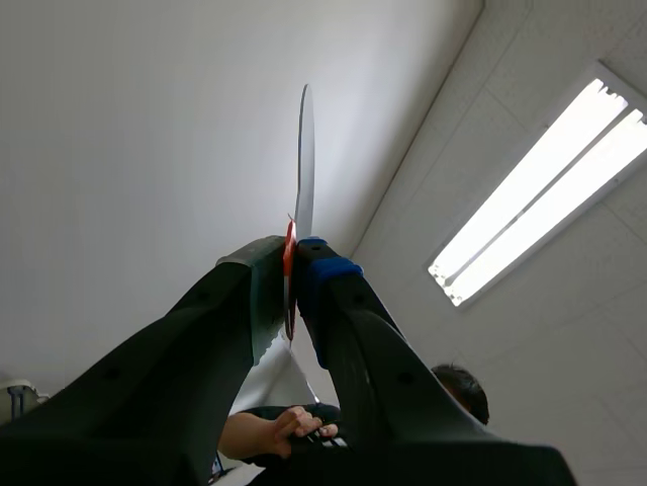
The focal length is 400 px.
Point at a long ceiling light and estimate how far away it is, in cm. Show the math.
Location: (536, 193)
Endpoints: (514, 167), (560, 220)
Span in pixels = √((560 − 514)² + (220 − 167)²) = 70 px
Real span ≈ 26.5 cm
Distance from the camera = focal length × real span ÷ span in pixels = 400 × 26.5 ÷ 70 = 151.4 cm
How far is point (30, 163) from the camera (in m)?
1.019
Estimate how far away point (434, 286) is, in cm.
214.3
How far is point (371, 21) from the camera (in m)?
1.258
